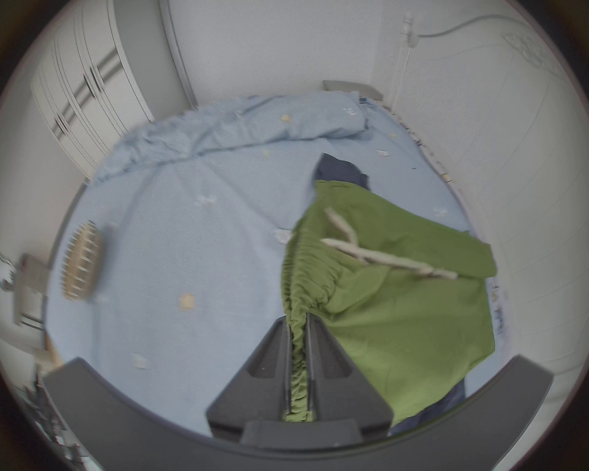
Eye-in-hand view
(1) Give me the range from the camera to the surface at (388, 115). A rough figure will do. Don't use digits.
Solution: five hundred seventy-five millimetres
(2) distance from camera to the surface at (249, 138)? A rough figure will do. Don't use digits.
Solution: four hundred fifty-five millimetres
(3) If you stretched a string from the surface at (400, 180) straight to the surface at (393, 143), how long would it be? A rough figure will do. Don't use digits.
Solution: two hundred twelve millimetres
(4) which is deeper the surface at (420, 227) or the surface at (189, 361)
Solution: the surface at (420, 227)
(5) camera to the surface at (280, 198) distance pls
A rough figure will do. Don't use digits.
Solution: three hundred fifty-five millimetres
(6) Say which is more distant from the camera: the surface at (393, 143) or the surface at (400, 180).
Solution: the surface at (393, 143)
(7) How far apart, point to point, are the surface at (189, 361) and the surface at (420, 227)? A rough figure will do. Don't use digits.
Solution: five hundred eight millimetres
